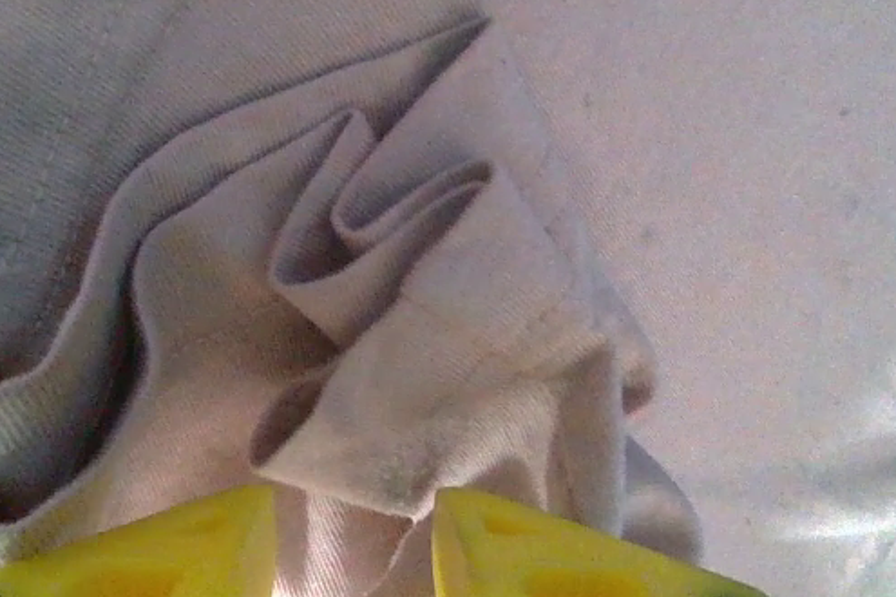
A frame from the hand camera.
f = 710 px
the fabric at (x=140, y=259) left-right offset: left by 1.1 inches
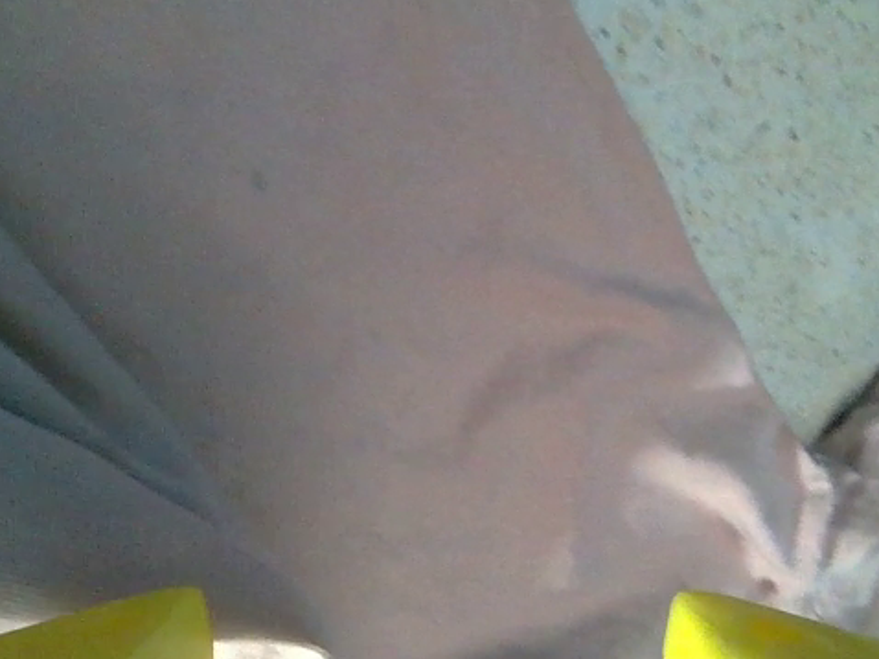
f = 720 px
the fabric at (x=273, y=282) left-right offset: left by 1.3 inches
